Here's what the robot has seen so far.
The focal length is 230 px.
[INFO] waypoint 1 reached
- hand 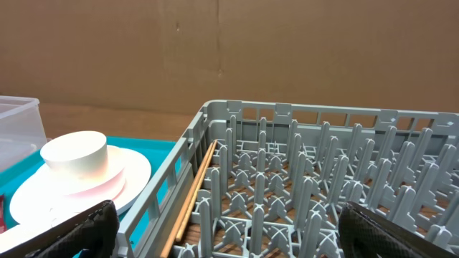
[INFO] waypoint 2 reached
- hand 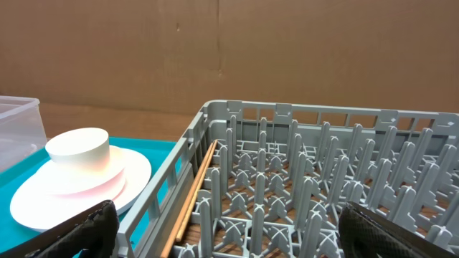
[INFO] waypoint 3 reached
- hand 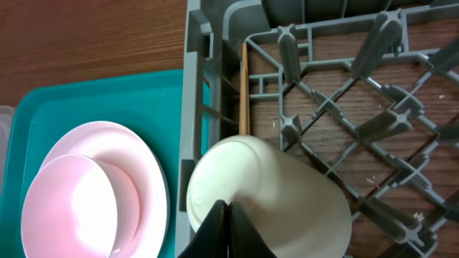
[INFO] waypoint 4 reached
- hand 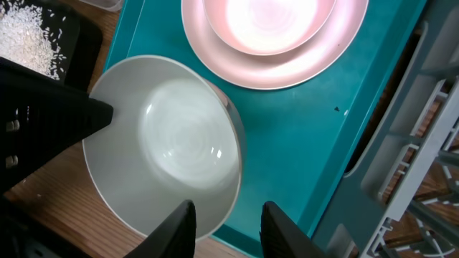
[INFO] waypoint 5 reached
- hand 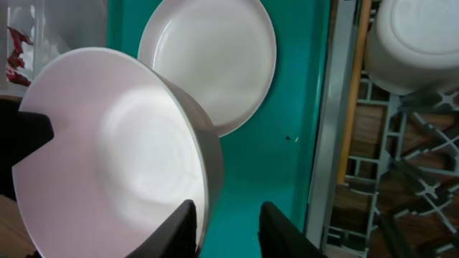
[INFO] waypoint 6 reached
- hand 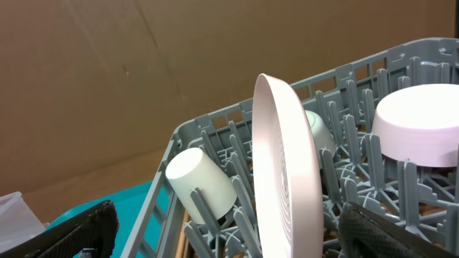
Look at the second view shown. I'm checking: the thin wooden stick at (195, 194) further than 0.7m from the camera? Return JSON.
{"answer": false}
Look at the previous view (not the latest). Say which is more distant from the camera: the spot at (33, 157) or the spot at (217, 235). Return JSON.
{"answer": "spot at (217, 235)"}
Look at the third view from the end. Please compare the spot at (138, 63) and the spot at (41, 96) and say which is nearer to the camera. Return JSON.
{"answer": "spot at (41, 96)"}
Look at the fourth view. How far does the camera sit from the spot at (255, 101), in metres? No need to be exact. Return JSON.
{"answer_m": 0.26}
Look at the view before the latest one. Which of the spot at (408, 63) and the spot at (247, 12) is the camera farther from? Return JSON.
{"answer": "spot at (247, 12)"}
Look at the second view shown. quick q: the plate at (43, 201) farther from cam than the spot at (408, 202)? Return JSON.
{"answer": true}
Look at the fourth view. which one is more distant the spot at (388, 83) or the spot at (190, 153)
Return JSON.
{"answer": "spot at (388, 83)"}
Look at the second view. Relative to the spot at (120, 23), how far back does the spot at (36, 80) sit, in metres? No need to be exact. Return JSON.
{"answer_m": 0.12}
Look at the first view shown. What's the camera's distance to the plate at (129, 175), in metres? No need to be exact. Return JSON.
{"answer_m": 0.38}
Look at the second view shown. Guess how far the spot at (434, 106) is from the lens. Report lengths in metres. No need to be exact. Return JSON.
{"answer_m": 0.54}
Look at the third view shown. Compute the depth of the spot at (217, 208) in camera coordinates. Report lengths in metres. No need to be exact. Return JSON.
{"answer_m": 0.08}
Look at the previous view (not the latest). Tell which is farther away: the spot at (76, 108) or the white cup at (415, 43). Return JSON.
{"answer": "spot at (76, 108)"}
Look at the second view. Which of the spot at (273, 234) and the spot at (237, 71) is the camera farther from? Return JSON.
{"answer": "spot at (237, 71)"}
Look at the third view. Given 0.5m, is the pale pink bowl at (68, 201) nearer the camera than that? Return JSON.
{"answer": true}
